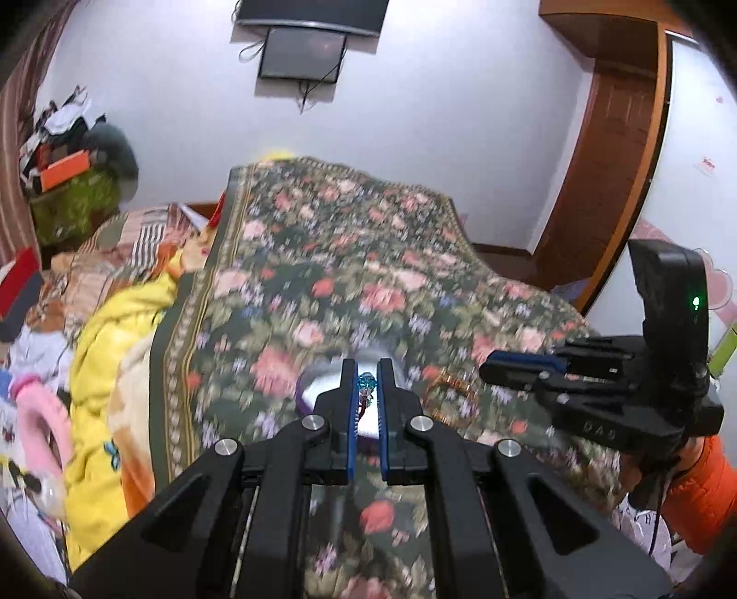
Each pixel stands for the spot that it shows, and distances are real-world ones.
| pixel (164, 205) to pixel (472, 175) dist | 179.5 cm. |
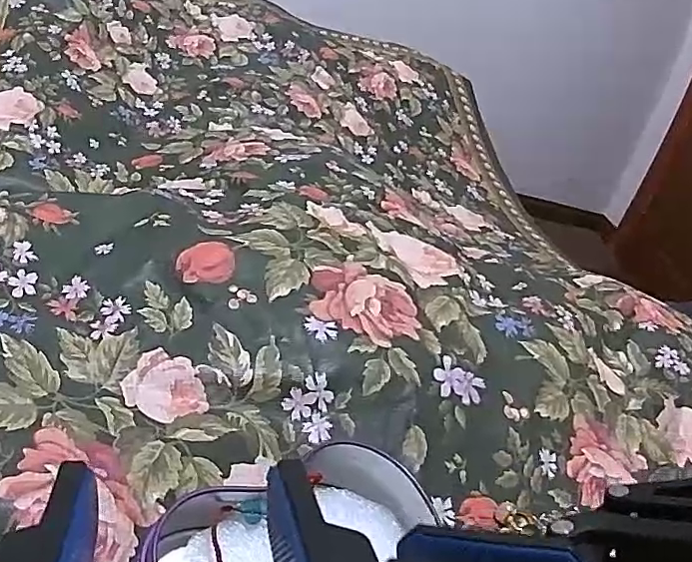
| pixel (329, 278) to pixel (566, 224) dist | 231.8 cm. |
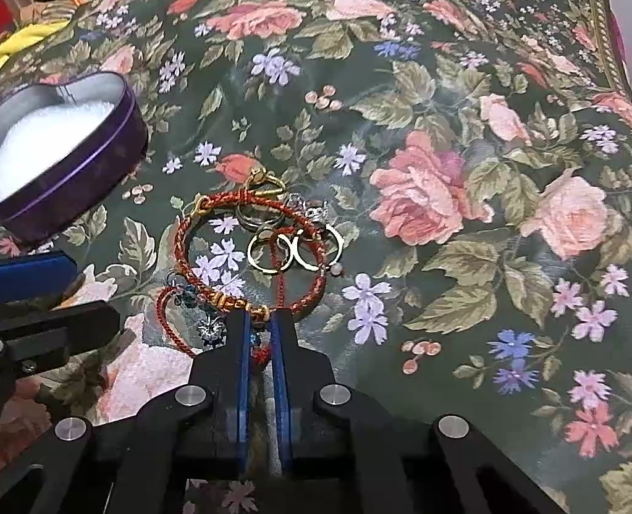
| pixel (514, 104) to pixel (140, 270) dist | 20.9 cm. |
